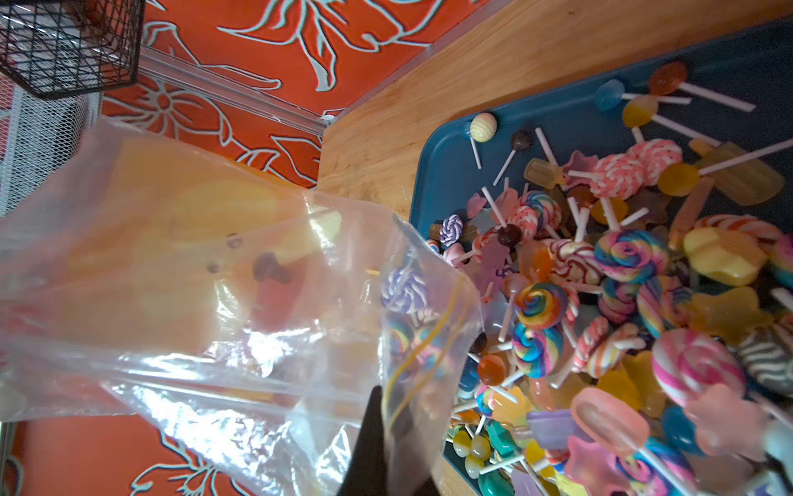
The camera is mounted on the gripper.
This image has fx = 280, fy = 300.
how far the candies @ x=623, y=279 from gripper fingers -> 11.3 cm.
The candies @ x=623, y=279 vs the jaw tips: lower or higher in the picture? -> Higher.
